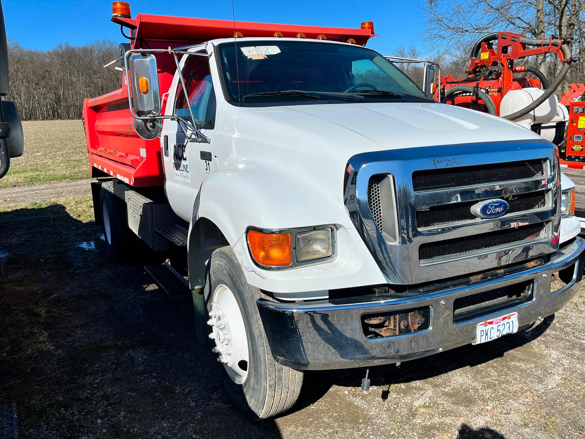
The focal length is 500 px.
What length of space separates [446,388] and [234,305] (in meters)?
1.60

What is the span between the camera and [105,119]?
6879 millimetres

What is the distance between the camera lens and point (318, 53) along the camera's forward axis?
4042mm

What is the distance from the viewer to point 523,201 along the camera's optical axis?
2.78m

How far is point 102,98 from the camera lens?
6.58 metres

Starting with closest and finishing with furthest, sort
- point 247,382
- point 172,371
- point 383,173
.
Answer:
1. point 383,173
2. point 247,382
3. point 172,371

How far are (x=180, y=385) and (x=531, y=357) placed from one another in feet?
8.68

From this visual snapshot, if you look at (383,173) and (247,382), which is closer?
(383,173)

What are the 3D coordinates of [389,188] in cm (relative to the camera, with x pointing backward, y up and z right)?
(-241, 15, 47)

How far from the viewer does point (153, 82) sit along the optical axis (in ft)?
11.8

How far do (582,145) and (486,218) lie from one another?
24.7ft

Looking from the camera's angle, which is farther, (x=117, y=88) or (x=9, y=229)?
(x=9, y=229)

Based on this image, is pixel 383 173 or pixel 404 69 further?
pixel 404 69

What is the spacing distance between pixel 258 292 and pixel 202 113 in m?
1.78

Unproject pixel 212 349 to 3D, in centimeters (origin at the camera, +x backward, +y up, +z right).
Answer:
(-329, -85, -53)

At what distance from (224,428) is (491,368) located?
6.48ft

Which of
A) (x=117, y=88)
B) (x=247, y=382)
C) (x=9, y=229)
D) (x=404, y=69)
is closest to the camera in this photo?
(x=247, y=382)

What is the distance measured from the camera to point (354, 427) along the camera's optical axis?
3023mm

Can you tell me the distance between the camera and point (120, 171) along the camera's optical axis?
5942mm

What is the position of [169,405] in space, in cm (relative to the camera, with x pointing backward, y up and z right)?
(-334, -124, -82)

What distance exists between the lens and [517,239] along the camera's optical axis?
283 centimetres

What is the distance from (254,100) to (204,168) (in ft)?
2.20

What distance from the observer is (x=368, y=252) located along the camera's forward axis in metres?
2.45
